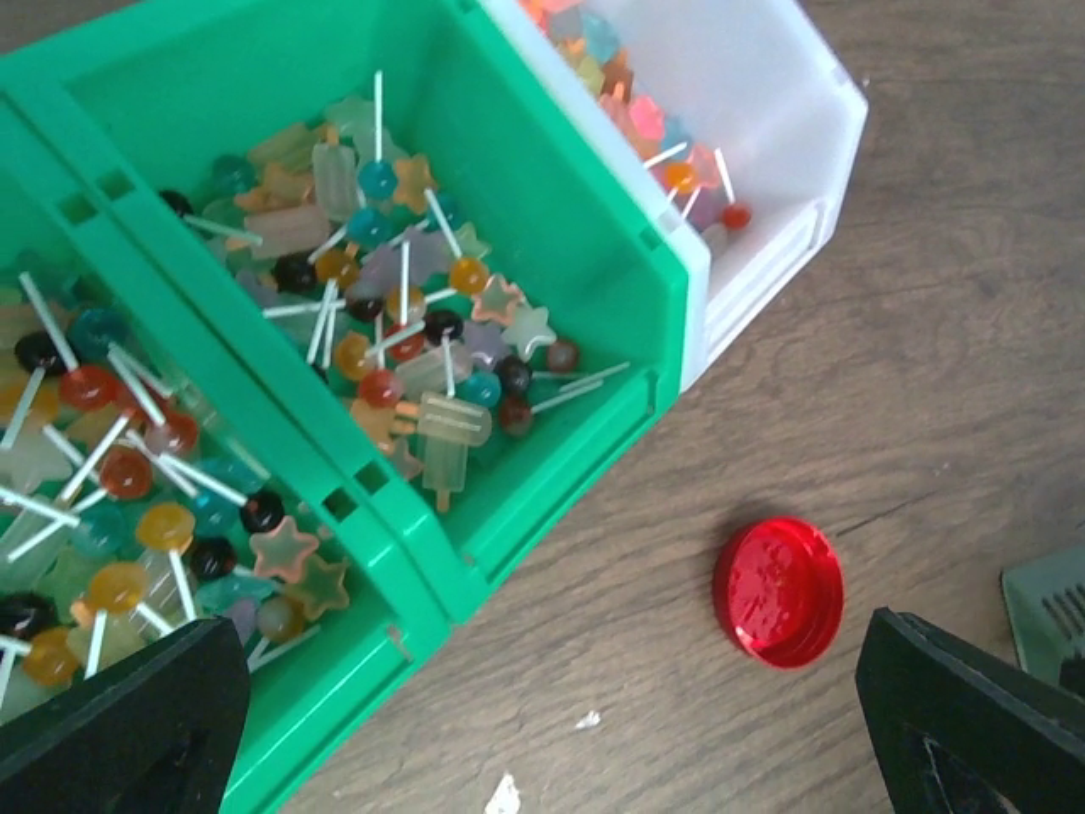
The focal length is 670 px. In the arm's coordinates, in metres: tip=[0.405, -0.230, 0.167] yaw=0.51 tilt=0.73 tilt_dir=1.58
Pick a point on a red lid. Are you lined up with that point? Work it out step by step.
Red lid: at (777, 585)
Going straight down, the gripper lands at: (417, 603)
Error right in the image ≈ 0.175 m
Error up in the image ≈ -0.004 m
Image right, in the arm's axes = (cos(yaw), sin(yaw)) = (cos(0.51), sin(0.51)) = (0.873, 0.488)
Image up, in the arm's axes = (-sin(yaw), cos(yaw)) = (-0.488, 0.873)
Move = error right × image right + error up × image up = 0.175 × (0.873, 0.488) + (-0.004) × (-0.488, 0.873) = (0.155, 0.082) m
Target = tip + move = (0.405, -0.230) + (0.155, 0.082) = (0.560, -0.148) m
Distance to move = √(0.155² + 0.082²) = 0.175 m
Lined up (within 0.02 m)? 0.175 ≥ 0.02, so no
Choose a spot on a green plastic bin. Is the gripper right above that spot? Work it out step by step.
Green plastic bin: at (163, 85)
Going straight down, the gripper lands at: (417, 603)
Error right in the image ≈ -0.073 m
Error up in the image ≈ 0.137 m
Image right, in the arm's axes = (cos(yaw), sin(yaw)) = (cos(0.51), sin(0.51)) = (0.873, 0.488)
Image up, in the arm's axes = (-sin(yaw), cos(yaw)) = (-0.488, 0.873)
Move = error right × image right + error up × image up = -0.073 × (0.873, 0.488) + 0.137 × (-0.488, 0.873) = (-0.131, 0.084) m
Target = tip + move = (0.405, -0.230) + (-0.131, 0.084) = (0.274, -0.146) m
Distance to move = √((-0.131)² + 0.084²) = 0.156 m
Lined up (within 0.02 m)? 0.156 ≥ 0.02, so no
